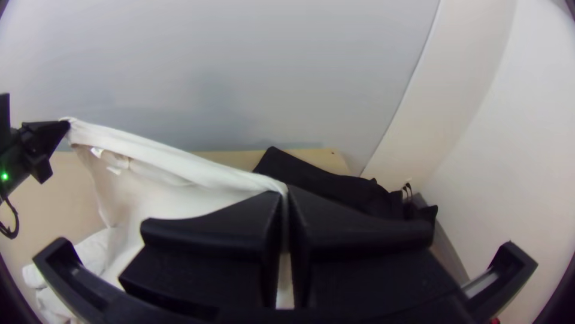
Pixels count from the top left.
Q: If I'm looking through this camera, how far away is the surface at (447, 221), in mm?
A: 1034
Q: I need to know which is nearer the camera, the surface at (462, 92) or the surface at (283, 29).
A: surface at (283, 29)
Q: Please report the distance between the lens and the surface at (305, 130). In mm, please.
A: 604
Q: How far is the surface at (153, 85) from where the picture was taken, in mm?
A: 354
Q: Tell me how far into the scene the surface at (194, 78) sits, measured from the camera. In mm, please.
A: 386
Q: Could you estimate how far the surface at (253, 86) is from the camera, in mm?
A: 454
